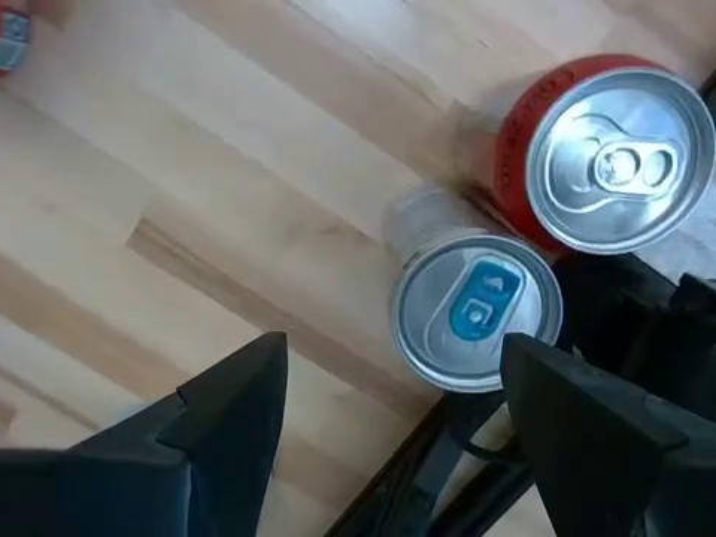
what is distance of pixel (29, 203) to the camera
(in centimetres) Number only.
28.6
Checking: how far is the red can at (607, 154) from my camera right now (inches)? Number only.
5.6
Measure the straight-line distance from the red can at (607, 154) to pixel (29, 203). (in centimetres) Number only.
30.7
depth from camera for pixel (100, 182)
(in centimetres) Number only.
27.9
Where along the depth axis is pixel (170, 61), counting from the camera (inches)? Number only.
10.1
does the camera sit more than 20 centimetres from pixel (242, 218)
Yes.
